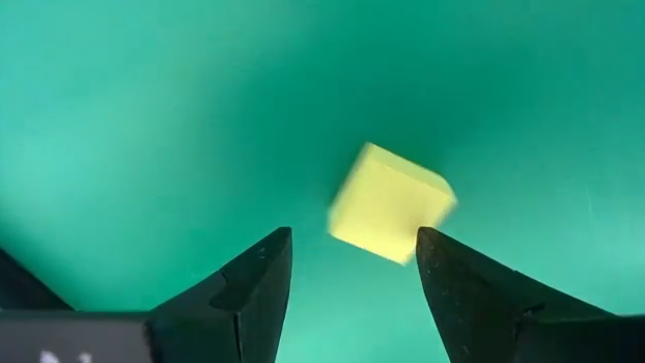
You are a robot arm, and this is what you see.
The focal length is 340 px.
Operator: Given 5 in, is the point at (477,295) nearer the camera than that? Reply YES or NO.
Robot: YES
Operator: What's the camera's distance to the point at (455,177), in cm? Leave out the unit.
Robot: 11.2
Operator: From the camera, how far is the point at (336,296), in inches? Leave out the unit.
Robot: 5.5
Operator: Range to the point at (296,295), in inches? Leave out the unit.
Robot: 5.5
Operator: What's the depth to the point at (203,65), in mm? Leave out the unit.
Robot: 98
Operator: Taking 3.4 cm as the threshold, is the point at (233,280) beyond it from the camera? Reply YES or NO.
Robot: YES
